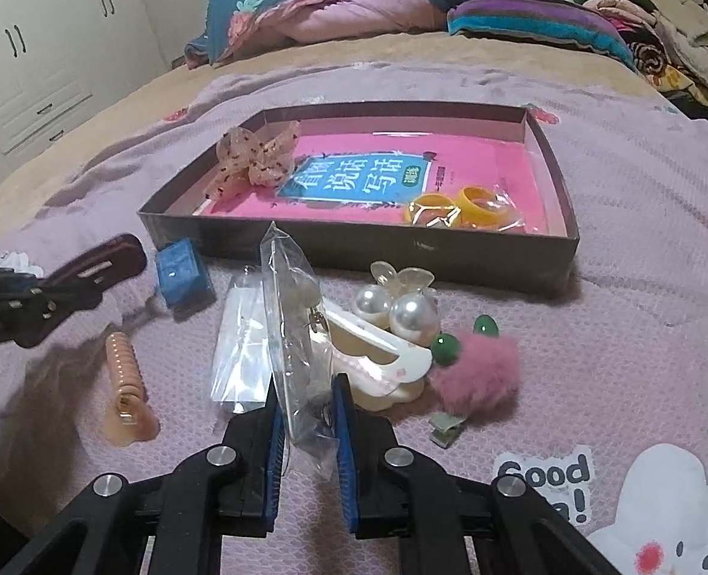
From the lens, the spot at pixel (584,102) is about 41.3 cm away.
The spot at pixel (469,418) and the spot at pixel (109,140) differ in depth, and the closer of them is the spot at pixel (469,418).
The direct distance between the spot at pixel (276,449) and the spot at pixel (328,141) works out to 35.7 cm.
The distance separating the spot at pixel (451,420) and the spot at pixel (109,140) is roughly 88.0 cm.
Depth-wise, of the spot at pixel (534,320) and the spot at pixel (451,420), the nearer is the spot at pixel (451,420).
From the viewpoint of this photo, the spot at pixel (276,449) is 7.9 cm away.
